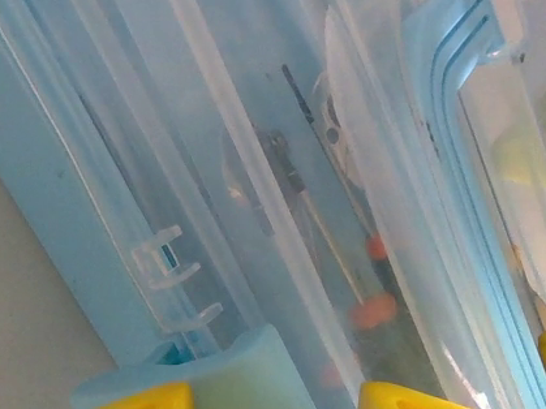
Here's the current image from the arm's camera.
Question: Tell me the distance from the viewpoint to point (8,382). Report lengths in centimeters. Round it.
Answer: The depth is 15 cm.

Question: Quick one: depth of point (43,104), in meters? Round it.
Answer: Close to 0.10 m.

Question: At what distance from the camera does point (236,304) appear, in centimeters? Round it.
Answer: Close to 11 cm.

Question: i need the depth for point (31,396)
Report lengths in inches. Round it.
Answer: Maybe 6 in.

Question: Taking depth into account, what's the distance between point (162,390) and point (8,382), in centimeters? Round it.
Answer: My estimate is 9 cm.

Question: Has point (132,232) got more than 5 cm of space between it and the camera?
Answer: yes

